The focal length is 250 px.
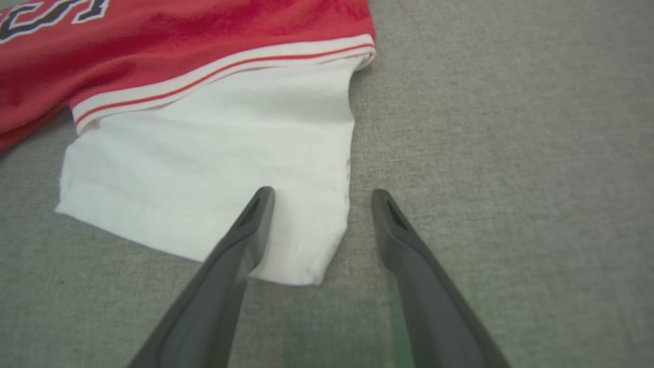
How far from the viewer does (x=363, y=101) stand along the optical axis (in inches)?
4.71

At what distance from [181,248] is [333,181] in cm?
6.6

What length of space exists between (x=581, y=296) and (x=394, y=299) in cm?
6.3

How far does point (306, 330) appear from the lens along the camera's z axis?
84 mm

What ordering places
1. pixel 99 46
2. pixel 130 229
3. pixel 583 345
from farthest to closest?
pixel 99 46, pixel 130 229, pixel 583 345

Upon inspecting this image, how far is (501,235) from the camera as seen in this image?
0.090 m

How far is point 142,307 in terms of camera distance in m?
0.093

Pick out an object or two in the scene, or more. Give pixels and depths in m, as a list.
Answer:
- white sleeve [214,168]: 0.111 m

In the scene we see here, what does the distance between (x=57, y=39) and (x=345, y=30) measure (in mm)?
145

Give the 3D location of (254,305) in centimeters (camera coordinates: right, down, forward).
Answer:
(-2.5, 4.5, 8.9)

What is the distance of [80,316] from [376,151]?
0.138 m

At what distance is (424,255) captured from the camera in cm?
7.5

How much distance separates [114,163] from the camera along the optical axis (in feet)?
0.374

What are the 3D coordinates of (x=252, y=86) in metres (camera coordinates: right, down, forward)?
(-0.034, -0.044, 0.115)

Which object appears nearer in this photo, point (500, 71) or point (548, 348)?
point (548, 348)

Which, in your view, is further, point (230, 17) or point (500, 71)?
point (230, 17)

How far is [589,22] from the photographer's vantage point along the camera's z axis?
0.132 m

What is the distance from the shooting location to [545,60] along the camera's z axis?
0.121m
